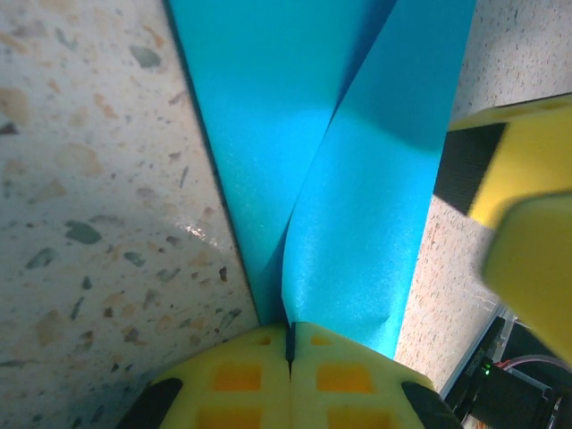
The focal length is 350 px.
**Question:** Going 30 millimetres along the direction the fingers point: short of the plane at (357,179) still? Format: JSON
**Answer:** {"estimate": false}

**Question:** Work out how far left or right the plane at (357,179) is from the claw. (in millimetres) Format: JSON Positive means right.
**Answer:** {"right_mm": 16}

